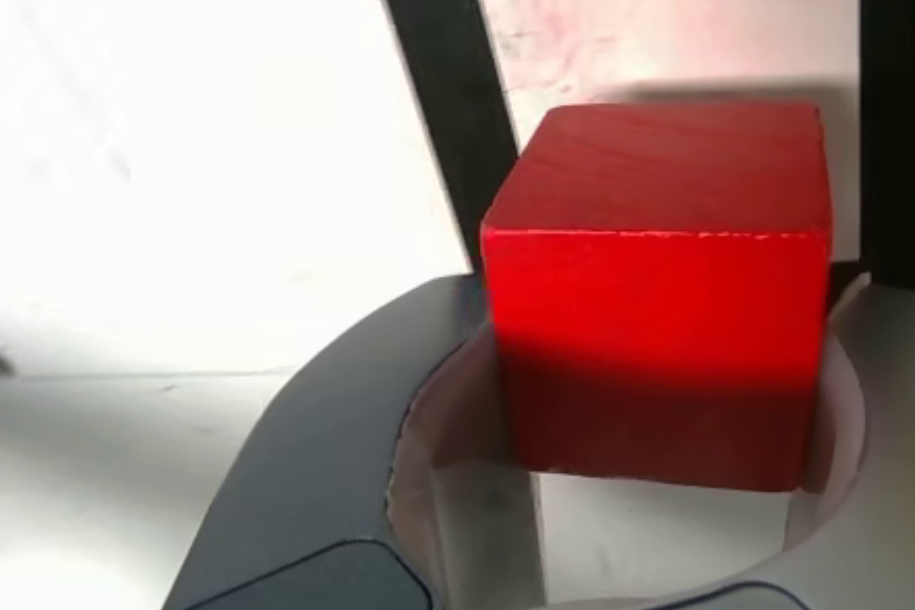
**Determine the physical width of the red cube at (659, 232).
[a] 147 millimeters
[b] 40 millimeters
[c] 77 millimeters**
b

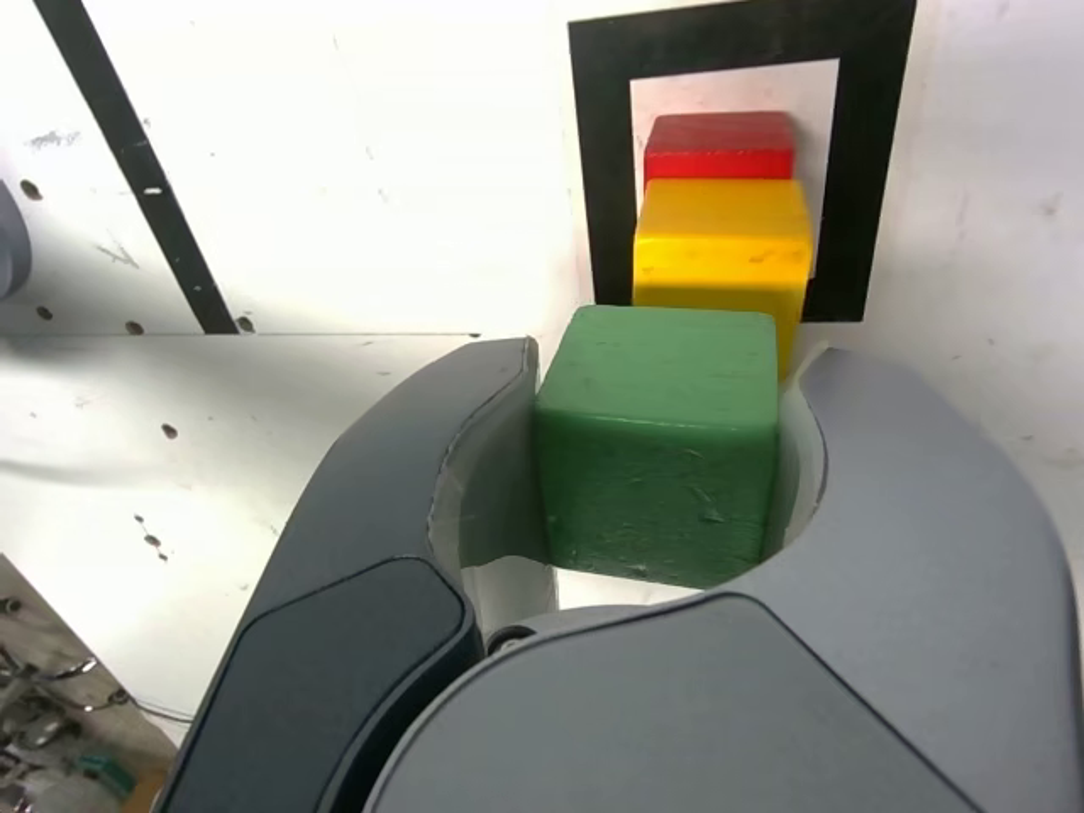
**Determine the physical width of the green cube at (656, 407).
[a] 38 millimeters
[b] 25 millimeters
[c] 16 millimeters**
a

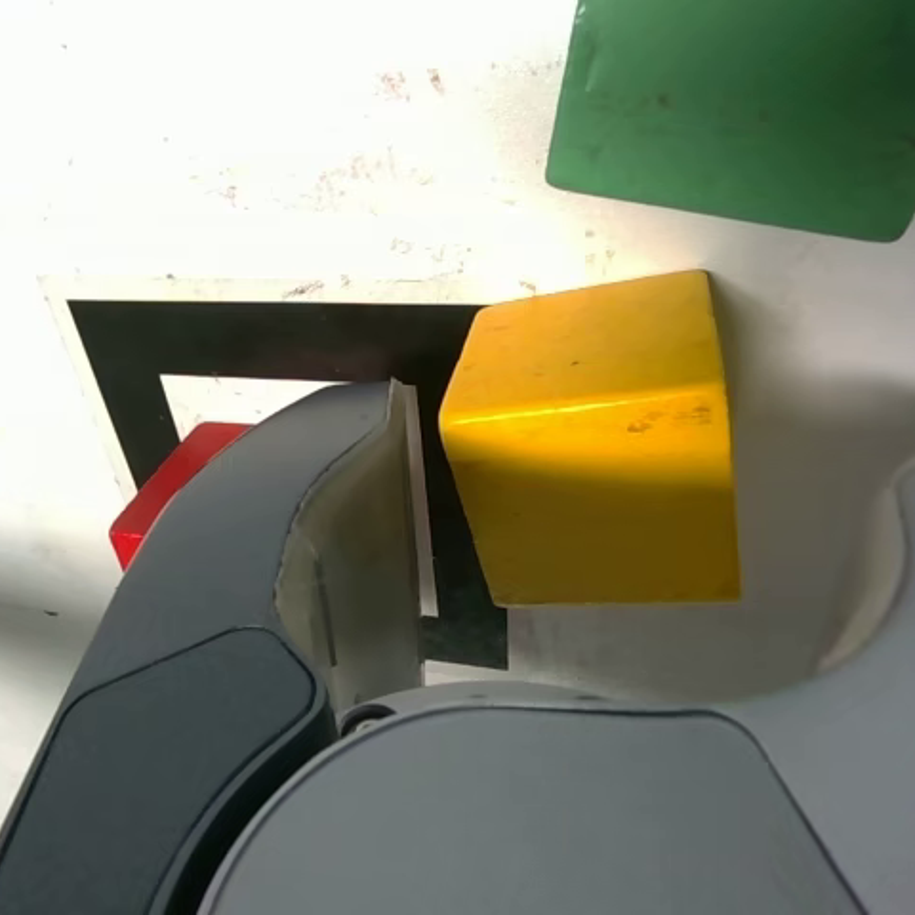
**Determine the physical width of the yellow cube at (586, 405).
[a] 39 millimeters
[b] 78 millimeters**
a

